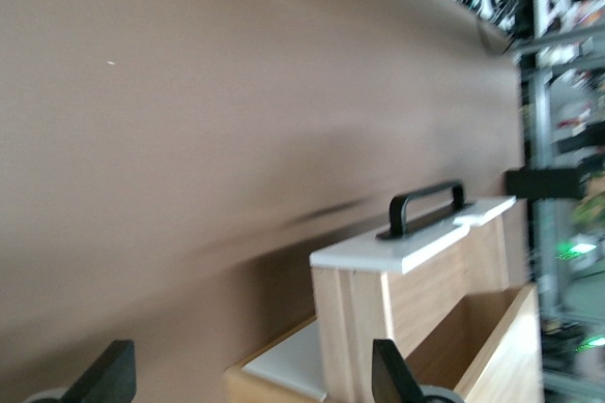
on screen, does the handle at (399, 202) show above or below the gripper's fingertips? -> above
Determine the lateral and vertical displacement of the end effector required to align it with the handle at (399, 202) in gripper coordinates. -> right: 11.4 centimetres and up: 4.0 centimetres
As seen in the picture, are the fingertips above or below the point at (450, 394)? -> above
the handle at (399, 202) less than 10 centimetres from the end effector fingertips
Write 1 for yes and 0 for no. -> 0
